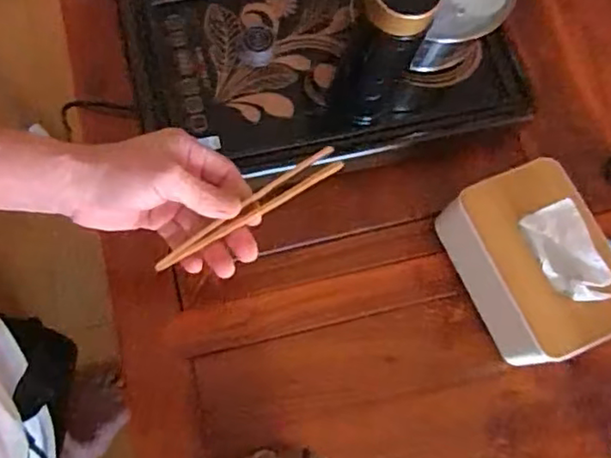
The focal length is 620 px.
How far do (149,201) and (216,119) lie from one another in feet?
0.842

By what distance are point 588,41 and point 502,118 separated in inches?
9.73

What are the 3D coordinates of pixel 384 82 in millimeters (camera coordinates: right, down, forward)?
(89, -166, 707)

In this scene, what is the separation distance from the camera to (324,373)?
673mm

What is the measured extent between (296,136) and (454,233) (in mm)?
192

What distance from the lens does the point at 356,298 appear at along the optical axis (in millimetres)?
699

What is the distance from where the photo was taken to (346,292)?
0.699 m

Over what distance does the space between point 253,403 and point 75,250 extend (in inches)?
31.06

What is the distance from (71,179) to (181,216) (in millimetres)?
102

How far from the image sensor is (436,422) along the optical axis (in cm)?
67.5

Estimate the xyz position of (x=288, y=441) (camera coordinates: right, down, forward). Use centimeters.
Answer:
(-1.9, 21.0, 64.0)

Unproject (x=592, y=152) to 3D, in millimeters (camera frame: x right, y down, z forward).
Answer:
(349, -96, 800)

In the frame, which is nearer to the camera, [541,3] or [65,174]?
[65,174]

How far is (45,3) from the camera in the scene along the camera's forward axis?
1.525 m

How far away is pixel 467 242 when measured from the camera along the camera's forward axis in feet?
2.126

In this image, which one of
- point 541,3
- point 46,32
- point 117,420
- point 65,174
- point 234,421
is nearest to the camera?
point 65,174

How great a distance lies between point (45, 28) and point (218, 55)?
3.553 feet

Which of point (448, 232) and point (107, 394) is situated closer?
point (448, 232)

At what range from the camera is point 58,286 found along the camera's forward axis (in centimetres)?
128.6

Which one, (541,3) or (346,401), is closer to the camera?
(346,401)

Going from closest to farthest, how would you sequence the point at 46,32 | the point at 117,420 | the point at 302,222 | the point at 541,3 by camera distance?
the point at 302,222, the point at 541,3, the point at 117,420, the point at 46,32

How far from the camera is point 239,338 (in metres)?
0.670

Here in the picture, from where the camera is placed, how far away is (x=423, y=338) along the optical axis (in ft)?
2.287
